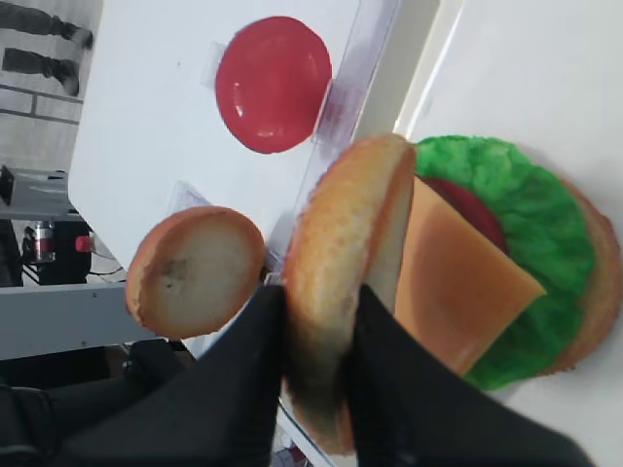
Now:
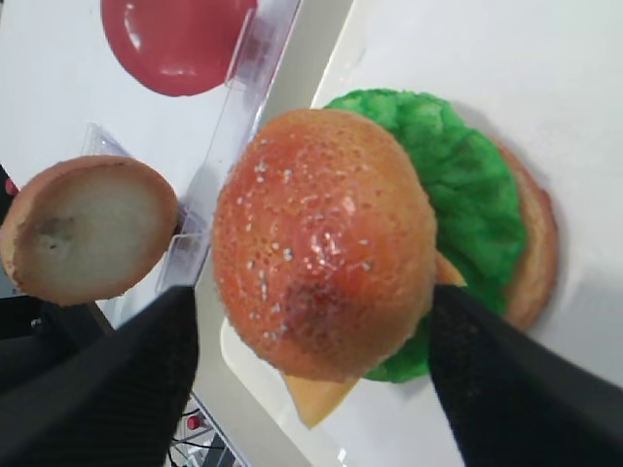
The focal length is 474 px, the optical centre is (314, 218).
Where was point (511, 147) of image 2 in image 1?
[572, 179]
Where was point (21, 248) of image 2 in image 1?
[146, 287]
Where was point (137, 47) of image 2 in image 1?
[241, 115]
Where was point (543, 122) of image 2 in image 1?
[599, 156]
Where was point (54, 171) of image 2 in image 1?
[172, 221]
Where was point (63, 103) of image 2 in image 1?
[152, 165]
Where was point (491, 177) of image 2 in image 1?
[558, 205]
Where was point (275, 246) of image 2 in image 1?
moved
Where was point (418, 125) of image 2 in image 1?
[488, 164]
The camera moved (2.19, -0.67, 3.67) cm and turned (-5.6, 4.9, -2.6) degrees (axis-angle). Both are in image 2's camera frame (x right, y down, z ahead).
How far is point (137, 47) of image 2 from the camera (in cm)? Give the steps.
Match in image 1: (241, 115)
Lens distortion: small
With the camera's turn undone = (241, 115) rotated by (5.6, -4.9, 2.6) degrees = (202, 59)
Parallax in x = 202 − 137 = 65 px
Pixels from centre = 202 − 314 = -112 px
Depth = (focal length × move right − pixels from centre × move ahead) ÷ parallax = (474 × 2.19 − (-112) × 3.67) ÷ 65 = (1038.06 − (-411.04)) ÷ 65 = 1449.1 ÷ 65 = 22.3 cm
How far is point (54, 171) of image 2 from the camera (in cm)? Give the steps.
Match in image 1: (172, 221)
Lens distortion: small
With the camera's turn undone = (172, 221) rotated by (5.6, -4.9, 2.6) degrees = (127, 166)
Parallax in x = 127 − 54 = 73 px
Pixels from centre = 127 − 314 = -187 px
Depth = (focal length × move right − pixels from centre × move ahead) ÷ parallax = (474 × 2.19 − (-187) × 3.67) ÷ 73 = (1038.06 − (-686.29)) ÷ 73 = 1724.35 ÷ 73 = 23.6 cm
